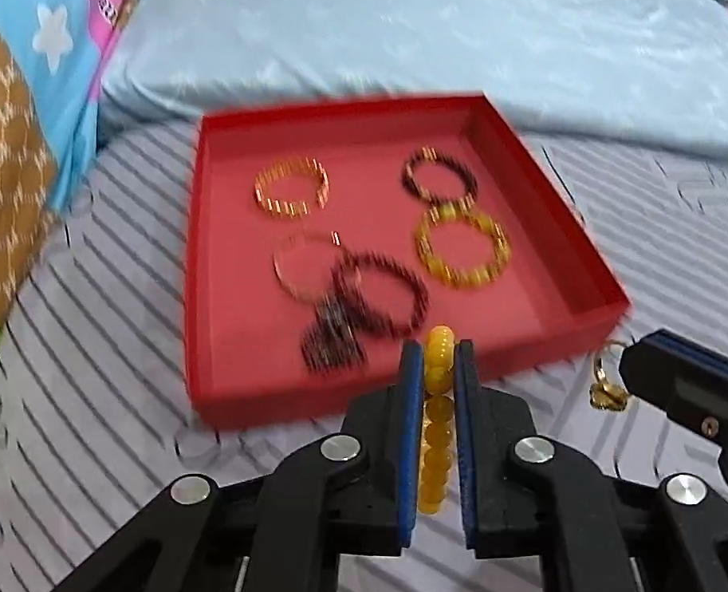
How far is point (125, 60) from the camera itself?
1.399 ft

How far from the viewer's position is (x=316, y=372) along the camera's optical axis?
27.6 cm

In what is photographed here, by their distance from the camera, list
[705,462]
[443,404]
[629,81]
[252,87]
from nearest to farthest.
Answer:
[443,404]
[705,462]
[252,87]
[629,81]

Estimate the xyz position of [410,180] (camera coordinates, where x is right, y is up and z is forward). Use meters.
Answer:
(0.035, 0.089, 0.373)

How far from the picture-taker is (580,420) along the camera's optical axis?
25.8 cm

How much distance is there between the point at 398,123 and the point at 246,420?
0.271m

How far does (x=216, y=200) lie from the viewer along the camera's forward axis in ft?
1.180

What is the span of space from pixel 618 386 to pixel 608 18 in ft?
2.251

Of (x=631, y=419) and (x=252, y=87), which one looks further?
(x=252, y=87)

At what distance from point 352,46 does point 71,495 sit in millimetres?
455

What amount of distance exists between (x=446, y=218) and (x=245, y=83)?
0.742ft

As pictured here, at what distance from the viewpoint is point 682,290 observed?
31.5 centimetres

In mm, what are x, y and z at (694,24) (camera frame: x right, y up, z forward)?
(613, 498, 659)

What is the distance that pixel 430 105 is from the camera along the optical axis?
387mm

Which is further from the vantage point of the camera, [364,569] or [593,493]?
[364,569]

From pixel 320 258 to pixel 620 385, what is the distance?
22.5cm

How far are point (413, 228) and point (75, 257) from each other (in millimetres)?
255

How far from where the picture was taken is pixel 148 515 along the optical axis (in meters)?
0.067

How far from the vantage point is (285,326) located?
0.973ft

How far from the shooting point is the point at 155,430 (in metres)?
0.251

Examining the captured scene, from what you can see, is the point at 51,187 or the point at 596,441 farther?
the point at 51,187

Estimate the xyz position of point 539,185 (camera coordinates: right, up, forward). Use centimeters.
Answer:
(12.4, 7.7, 32.5)

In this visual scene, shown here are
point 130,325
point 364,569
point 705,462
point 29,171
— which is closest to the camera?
point 364,569
